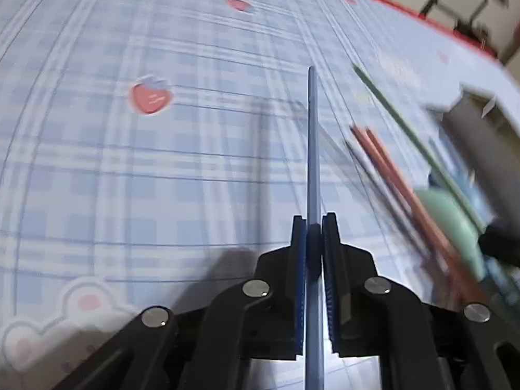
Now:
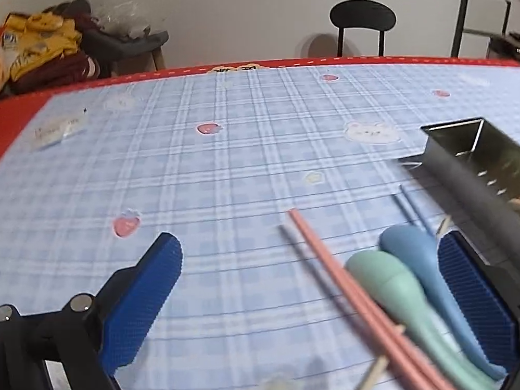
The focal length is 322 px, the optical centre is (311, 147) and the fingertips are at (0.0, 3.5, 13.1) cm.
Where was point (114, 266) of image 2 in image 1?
[138, 158]
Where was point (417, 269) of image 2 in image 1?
[474, 218]
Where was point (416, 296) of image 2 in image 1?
[476, 242]
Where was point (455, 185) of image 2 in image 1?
[477, 147]
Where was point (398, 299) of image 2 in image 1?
[467, 244]
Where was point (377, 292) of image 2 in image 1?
[454, 233]
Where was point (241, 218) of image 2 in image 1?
[304, 121]
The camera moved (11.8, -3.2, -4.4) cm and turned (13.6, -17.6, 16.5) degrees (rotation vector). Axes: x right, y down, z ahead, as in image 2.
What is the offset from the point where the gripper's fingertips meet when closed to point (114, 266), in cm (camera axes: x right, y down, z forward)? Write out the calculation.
Match in image 1: (138, 158)
Lens distortion: too large to triangulate
Depth by eye ≈ 19.4 cm
Right of the camera ≈ -14.6 cm
Down from the camera ≈ 8.8 cm
Offset = (right, down, depth) − fingertips = (-14.6, 8.8, 19.4) − (0.0, 3.5, 13.1) = (-14.6, 5.3, 6.3) cm
Would the fingertips close on that exact spot? no
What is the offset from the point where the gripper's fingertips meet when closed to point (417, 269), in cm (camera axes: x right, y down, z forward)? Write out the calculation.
Match in image 1: (474, 218)
Lens distortion: large, but it mostly cancels out here
Corrected for the turn = (474, 218) rotated by (-13.6, 17.6, -16.5) degrees = (682, 249)
Disparity in x = 682 − 417 = 265 px
Pixels from centre = 682 − 311 = 371 px
Depth = (focal length × move right − pixels from centre × move ahead) / disparity = (322 × 11.8 − 371 × (-4.4)) / 265 = (3799.6 − (-1632.4)) / 265 = 5432 / 265 = 20.5 cm
Right of the camera ≈ 7.4 cm
Down from the camera ≈ 8.5 cm
Offset = (right, down, depth) − fingertips = (7.4, 8.5, 20.5) − (0.0, 3.5, 13.1) = (7.4, 5.0, 7.4) cm
Would the fingertips close on that exact spot? no
